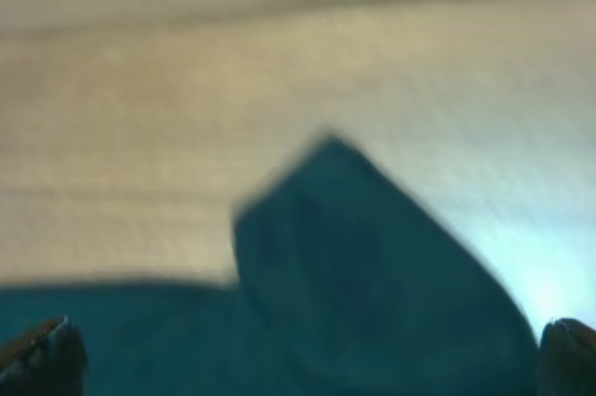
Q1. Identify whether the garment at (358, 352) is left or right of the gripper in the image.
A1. right

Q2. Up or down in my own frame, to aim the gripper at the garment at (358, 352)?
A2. down

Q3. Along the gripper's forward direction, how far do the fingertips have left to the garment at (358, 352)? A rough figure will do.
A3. about 19 cm

